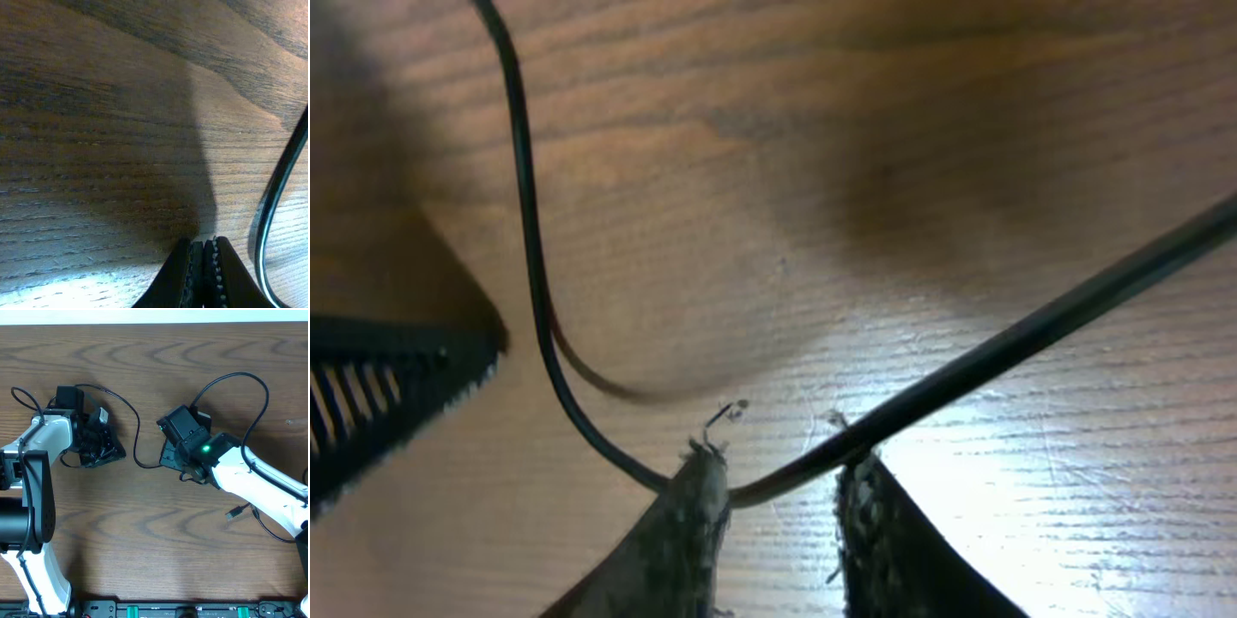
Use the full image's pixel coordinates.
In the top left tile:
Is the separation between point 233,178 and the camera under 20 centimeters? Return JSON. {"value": true}
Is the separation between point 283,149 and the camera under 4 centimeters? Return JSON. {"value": false}
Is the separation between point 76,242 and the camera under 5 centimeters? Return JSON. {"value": false}
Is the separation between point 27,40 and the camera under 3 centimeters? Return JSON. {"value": false}
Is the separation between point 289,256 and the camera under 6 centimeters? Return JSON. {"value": false}
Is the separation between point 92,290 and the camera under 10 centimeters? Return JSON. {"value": true}
